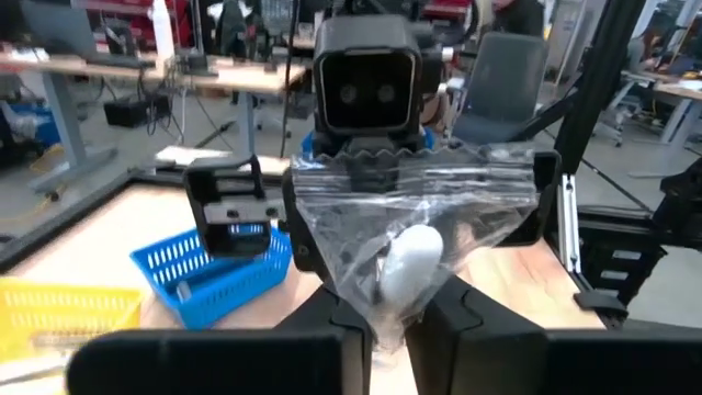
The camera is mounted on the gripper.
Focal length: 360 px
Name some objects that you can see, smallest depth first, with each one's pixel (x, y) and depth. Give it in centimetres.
- yellow plastic basket: [27, 309], 34.2 cm
- wooden desk: [531, 282], 49.5 cm
- black storage crate: [616, 264], 62.5 cm
- computer monitor: [58, 29], 205.1 cm
- white bottle: [160, 17], 210.0 cm
- wooden desk: [251, 77], 212.8 cm
- wooden desk: [647, 76], 366.0 cm
- wooden desk: [681, 123], 383.2 cm

